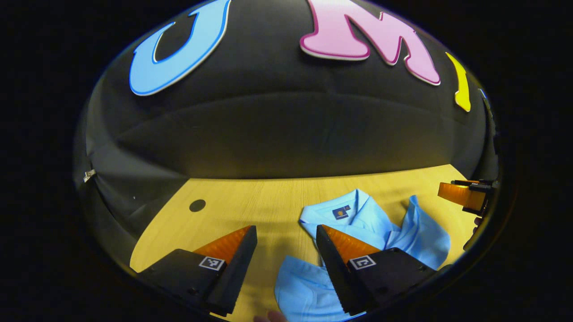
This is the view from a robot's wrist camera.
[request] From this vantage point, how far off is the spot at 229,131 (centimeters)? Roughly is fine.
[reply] About 28 centimeters
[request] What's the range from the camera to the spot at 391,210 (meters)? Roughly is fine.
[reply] About 0.24 meters
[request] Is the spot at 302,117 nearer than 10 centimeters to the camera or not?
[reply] No
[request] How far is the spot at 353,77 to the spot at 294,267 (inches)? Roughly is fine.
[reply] About 15 inches
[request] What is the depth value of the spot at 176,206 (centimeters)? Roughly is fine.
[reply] About 31 centimeters
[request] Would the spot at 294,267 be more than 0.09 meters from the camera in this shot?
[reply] Yes
